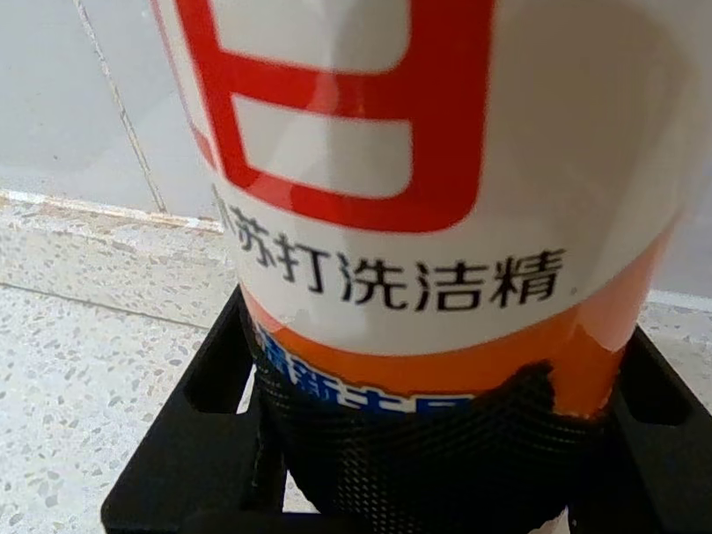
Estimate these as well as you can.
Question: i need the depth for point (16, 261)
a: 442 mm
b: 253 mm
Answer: b: 253 mm

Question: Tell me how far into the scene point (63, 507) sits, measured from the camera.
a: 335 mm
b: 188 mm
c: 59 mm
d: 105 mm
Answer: b: 188 mm

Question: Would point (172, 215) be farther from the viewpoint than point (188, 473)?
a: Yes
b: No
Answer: a: Yes

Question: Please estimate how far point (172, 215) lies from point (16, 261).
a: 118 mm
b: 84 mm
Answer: b: 84 mm

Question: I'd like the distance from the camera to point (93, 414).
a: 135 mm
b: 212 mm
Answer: b: 212 mm

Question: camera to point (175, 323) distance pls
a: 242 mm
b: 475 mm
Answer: a: 242 mm

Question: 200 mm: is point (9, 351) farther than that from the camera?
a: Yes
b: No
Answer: a: Yes

